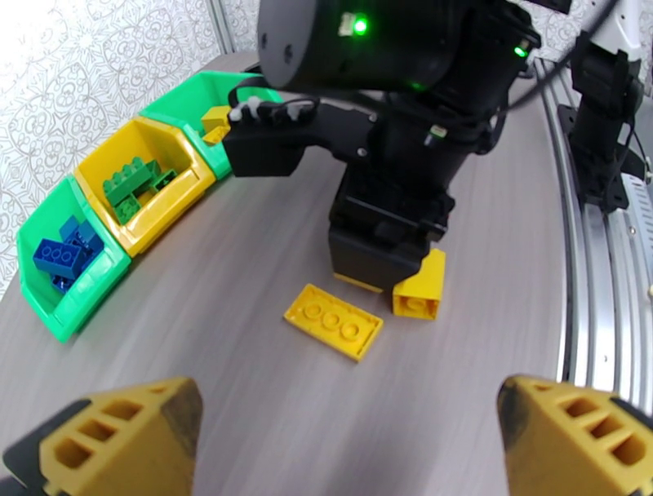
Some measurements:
If a laser pointer's dot moved from the yellow brick at (345, 328) to the small blue brick at (57, 259) on a screen displaying this picture, would it travel right or left?
left

If you scanned the image starting at its left edge, which would you reach last, the small blue brick at (57, 259) or the yellow brick at (345, 328)?
the yellow brick

